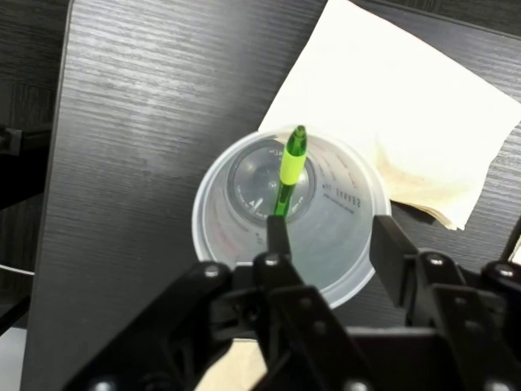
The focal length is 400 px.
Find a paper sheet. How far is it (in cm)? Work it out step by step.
Location: (374, 88)
Edges: (297, 61), (488, 166)
Span in the image = sqrt((488 - 297)**2 + (166 - 61)**2) = 218 px
Real span ~ 15.9 cm
Depth = focal length * real span / span in the image = 400 * 15.9 / 218 = 29.2 cm
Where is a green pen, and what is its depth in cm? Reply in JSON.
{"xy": [294, 148], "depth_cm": 17.5}
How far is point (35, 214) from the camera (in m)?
1.15
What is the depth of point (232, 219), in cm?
25.1
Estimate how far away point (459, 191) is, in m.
0.28
